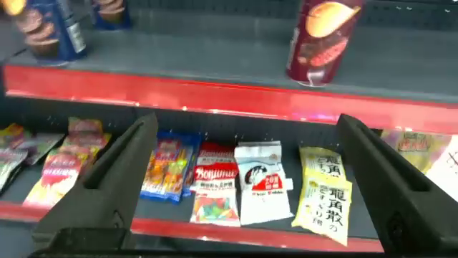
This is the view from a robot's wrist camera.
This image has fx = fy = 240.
[request] Which one is farther, camera-wise: the pale yellow packet located at (320, 160) or the maroon can located at (328, 17)?
[reply] the pale yellow packet
[request] How much is the width of the pale yellow packet located at (320, 160) in mm?
[reply] approx. 126mm
